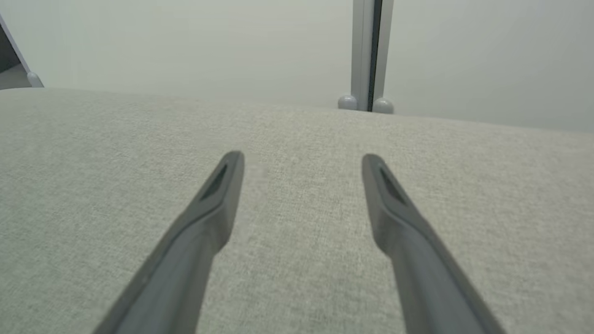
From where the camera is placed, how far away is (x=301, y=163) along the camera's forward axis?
238mm

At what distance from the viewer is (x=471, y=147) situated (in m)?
0.246

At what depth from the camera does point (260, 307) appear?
0.148 m

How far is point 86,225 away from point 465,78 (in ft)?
1.858

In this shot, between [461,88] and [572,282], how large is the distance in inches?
17.80

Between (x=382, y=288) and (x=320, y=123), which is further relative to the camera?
(x=320, y=123)

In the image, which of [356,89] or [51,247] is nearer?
[51,247]

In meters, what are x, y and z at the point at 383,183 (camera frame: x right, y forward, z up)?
(0.026, 0.091, -0.005)

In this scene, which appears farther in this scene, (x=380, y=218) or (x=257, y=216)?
(x=257, y=216)

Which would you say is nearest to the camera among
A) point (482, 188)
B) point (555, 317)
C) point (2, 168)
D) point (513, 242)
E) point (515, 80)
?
point (555, 317)

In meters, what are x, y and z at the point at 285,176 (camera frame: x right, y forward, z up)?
(-0.008, 0.225, -0.007)

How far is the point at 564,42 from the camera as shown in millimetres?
422

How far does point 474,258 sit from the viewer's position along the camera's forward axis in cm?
16.0

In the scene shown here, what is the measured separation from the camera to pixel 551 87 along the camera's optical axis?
466mm

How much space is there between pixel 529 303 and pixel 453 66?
465 mm

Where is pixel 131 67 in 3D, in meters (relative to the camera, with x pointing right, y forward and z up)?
(-0.427, 0.760, 0.256)

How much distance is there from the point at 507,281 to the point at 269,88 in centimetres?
58.2

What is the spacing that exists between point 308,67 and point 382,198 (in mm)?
549

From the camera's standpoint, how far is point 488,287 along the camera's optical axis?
0.147m

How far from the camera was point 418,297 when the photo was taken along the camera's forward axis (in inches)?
2.52

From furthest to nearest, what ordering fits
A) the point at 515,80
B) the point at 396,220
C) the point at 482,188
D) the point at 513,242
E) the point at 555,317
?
the point at 515,80, the point at 482,188, the point at 513,242, the point at 555,317, the point at 396,220

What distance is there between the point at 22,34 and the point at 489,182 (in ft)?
3.918

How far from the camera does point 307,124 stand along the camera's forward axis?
11.71 inches
